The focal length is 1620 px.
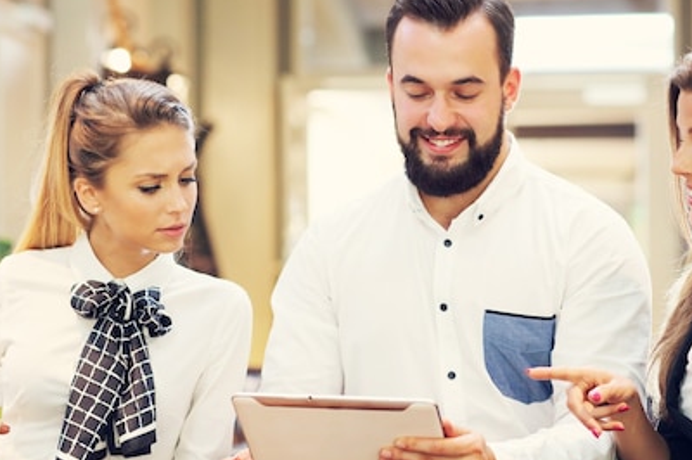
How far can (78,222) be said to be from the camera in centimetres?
301

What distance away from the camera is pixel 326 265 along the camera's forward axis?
302cm

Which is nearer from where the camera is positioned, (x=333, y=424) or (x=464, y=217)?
(x=333, y=424)

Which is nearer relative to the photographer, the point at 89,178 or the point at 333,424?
the point at 333,424

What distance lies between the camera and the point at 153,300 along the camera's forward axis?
2891 millimetres

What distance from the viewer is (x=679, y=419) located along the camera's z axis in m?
2.53

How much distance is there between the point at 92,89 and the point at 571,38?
22.2 feet

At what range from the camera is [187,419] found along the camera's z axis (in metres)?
2.91

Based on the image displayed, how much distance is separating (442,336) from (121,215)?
0.61m

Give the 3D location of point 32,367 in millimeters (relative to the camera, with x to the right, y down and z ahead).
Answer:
(-554, 243, 2876)

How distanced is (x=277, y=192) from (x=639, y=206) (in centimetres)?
206

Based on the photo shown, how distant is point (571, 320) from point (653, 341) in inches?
6.0

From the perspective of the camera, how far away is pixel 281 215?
30.4 ft

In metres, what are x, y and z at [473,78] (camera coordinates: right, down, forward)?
(0.23, -0.27, 2.87)

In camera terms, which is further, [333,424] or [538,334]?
[538,334]

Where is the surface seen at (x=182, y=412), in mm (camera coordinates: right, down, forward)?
(-291, 325, 2888)

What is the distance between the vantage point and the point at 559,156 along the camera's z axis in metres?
9.37

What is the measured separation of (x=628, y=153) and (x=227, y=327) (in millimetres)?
6569

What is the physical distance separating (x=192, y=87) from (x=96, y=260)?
6.27 meters

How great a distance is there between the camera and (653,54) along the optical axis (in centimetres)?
922

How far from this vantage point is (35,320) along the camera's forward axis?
115 inches
